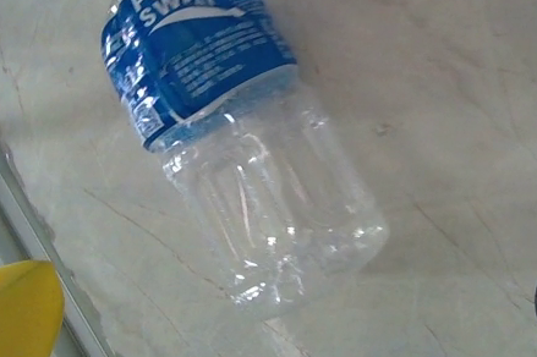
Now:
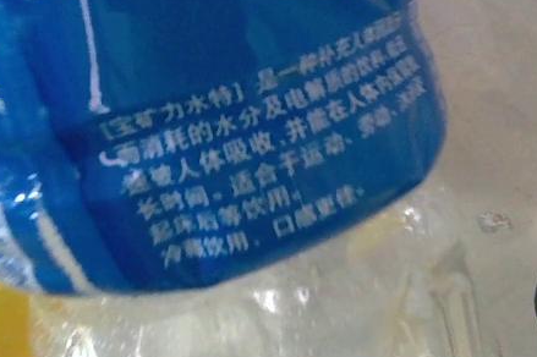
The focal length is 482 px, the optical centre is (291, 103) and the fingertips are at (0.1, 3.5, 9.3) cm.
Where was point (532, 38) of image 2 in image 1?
[363, 34]
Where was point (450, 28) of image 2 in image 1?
[326, 40]
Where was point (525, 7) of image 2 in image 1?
[355, 22]
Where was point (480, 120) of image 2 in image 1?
[355, 78]
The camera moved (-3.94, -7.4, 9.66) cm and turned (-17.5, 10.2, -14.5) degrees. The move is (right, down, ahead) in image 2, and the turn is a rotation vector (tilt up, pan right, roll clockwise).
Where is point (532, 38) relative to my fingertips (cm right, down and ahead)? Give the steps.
In image 1: (363, 34)
Lens distortion: small
Corrected for the turn = (363, 34) rotated by (17.5, -10.2, 14.5) degrees = (315, -113)
Disparity in x = 315 - 532 = -217 px
Pixels from centre = 315 - 291 = 24 px
Depth = (focal length × move right - pixels from centre × move ahead) / disparity = (482 × (-3.94) - 24 × 9.66) / (-217) = (-1899.08 - 231.84) / (-217) = -2130.92 / (-217) = 9.8 cm
Right of the camera = (x - centre x) × depth / focal length = (532 - 291) × 9.8 / 482 = 4.9 cm
Down from the camera = (y - centre y) × depth / focal length = (38 - 103) × 9.8 / 482 = -1.3 cm
From the fingertips = (right, down, depth) - fingertips = (4.9, -1.3, 9.8) - (0.1, 3.5, 9.3) = (4.8, -4.8, 0.5) cm
Between the fingers? no
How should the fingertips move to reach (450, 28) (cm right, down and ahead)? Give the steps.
In image 1: (326, 40)
Lens distortion: small
Corrected for the turn = (326, 40) rotated by (17.5, -10.2, 14.5) degrees = (275, -119)
Disparity in x = 275 - 450 = -175 px
Pixels from centre = 275 - 291 = -16 px
Depth = (focal length × move right - pixels from centre × move ahead) / disparity = (482 × (-3.94) - (-16) × 9.66) / (-175) = (-1899.08 - (-154.56)) / (-175) = -1744.52 / (-175) = 10.0 cm
Right of the camera = (x - centre x) × depth / focal length = (450 - 291) × 10.0 / 482 = 3.3 cm
Down from the camera = (y - centre y) × depth / focal length = (28 - 103) × 10.0 / 482 = -1.6 cm
From the fingertips = (right, down, depth) - fingertips = (3.3, -1.6, 10.0) - (0.1, 3.5, 9.3) = (3.2, -5.1, 0.7) cm
Between the fingers? no
